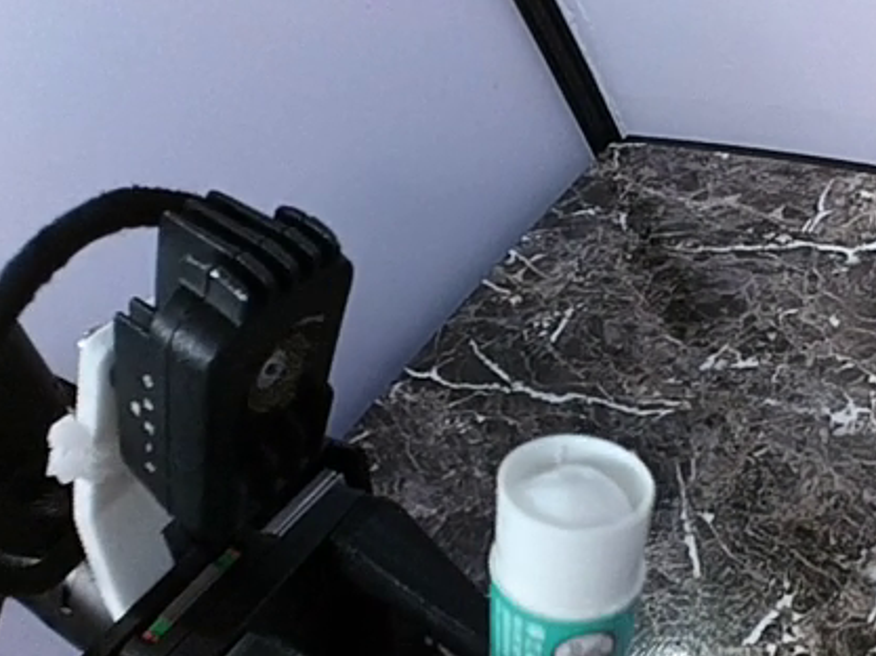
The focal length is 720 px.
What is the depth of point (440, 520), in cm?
53.4
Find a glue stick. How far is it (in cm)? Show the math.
Position in the image: (574, 493)
Opposite edges: (491, 608), (632, 627)
Size in pixels = √((632 - 491)² + (627 - 608)²) = 142 px
Real size ≈ 2.1 cm
Distance = focal length × real size / size in pixels = 720 × 2.1 / 142 = 10.6 cm
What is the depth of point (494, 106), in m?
0.73
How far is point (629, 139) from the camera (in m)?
0.79
